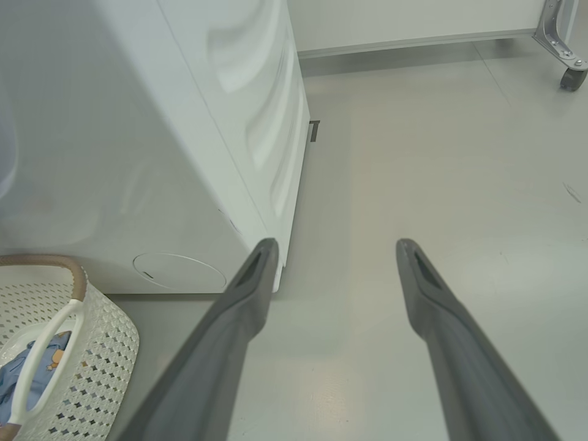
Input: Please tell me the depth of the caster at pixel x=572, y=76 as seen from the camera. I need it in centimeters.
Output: It's about 64.7 cm away.
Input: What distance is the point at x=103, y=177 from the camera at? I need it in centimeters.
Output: It's 27.5 cm away.
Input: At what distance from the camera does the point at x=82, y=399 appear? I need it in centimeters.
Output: Depth: 32.9 cm.
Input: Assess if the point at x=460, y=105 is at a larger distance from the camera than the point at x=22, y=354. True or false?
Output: true
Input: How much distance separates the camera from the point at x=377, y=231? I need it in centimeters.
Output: Roughly 50.7 cm from the viewpoint.
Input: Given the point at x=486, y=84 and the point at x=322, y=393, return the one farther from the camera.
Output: Looks like the point at x=486, y=84.
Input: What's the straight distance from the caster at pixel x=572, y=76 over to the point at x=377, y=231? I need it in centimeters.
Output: Close to 63.6 cm.
